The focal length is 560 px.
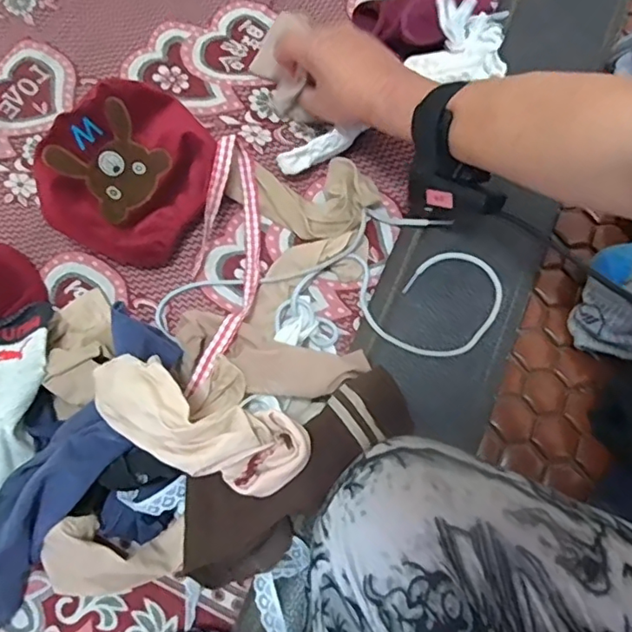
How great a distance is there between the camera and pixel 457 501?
30.2 centimetres

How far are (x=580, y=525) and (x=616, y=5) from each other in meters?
0.512

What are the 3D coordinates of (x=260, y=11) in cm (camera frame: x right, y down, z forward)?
(-5.8, -31.6, 58.1)

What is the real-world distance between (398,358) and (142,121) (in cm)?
30.5

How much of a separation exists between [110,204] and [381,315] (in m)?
0.248

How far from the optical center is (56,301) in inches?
18.97

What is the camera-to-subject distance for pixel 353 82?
0.436m

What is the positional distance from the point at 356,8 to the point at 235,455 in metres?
0.458

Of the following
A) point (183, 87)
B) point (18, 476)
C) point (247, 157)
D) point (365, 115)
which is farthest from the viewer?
point (183, 87)

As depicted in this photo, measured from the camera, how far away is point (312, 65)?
456mm

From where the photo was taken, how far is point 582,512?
0.325m

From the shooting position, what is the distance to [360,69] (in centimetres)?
43.0

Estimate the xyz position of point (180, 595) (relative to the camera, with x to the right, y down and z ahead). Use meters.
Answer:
(-0.097, 0.200, 0.399)

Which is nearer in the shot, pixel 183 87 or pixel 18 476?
pixel 18 476

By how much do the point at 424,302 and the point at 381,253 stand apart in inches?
2.53

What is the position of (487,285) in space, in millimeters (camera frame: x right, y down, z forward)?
(137, -25, 446)

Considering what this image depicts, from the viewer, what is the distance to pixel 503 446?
0.411 metres

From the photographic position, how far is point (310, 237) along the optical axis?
1.571 ft

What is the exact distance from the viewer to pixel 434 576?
0.287m

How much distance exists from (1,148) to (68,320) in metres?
0.219

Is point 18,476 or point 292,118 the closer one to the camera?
point 18,476

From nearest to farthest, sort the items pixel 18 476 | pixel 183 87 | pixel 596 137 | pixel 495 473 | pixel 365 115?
pixel 596 137 < pixel 495 473 < pixel 18 476 < pixel 365 115 < pixel 183 87
